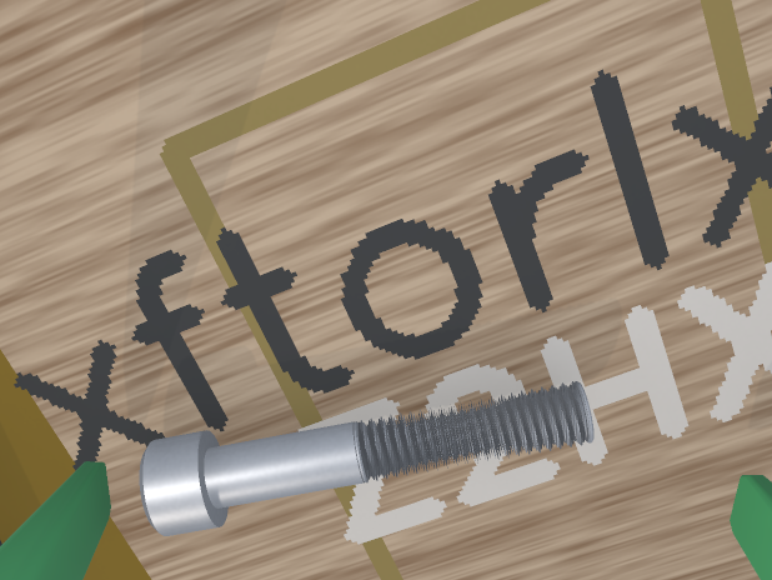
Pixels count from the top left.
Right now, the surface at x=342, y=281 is 1.4 in from the gripper tips.
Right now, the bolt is 0.6 in from the gripper tips.
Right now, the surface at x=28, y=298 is 2.7 in from the gripper tips.
